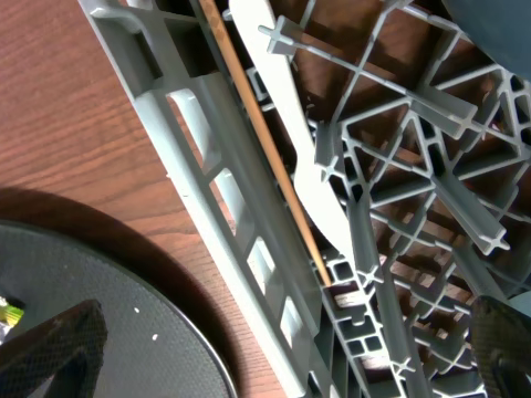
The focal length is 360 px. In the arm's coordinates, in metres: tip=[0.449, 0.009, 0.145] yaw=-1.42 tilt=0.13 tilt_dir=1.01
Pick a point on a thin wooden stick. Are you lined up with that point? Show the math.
Thin wooden stick: at (274, 159)
Going straight down, the gripper lands at: (310, 186)
Gap right in the picture ~ -0.022 m
Gap up in the picture ~ 0.014 m
Picture right, in the arm's axes = (cos(yaw), sin(yaw)) = (cos(-1.42), sin(-1.42)) = (0.150, -0.989)
Picture up, in the arm's axes = (-sin(yaw), cos(yaw)) = (0.989, 0.150)
Move = gap right * picture right + gap up * picture up = -0.022 * (0.150, -0.989) + 0.014 * (0.989, 0.150) = (0.011, 0.024) m
New position = tip + move = (0.449, 0.009) + (0.011, 0.024) = (0.460, 0.033) m
Length of the move = sqrt(0.011**2 + 0.024**2) = 0.026 m
Lined up (within 0.02 m)? 0.026 >= 0.02, so no
